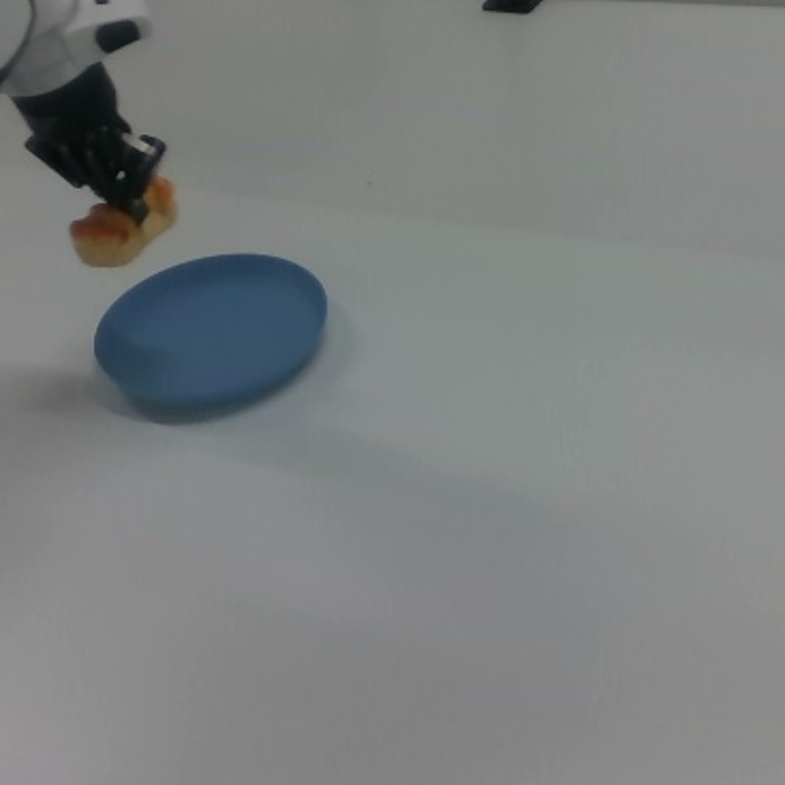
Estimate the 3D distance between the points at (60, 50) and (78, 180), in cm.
17.1
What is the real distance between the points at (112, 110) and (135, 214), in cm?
12.2
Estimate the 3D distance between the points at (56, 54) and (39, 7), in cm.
3.9
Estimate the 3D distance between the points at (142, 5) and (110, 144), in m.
0.120
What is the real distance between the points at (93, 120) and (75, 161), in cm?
6.7
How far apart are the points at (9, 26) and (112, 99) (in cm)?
16.1
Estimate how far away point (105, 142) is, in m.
1.032
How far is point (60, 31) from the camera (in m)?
0.942
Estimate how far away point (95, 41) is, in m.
0.961
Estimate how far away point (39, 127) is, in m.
1.002
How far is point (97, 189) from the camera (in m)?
1.094
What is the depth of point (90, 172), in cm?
107.7
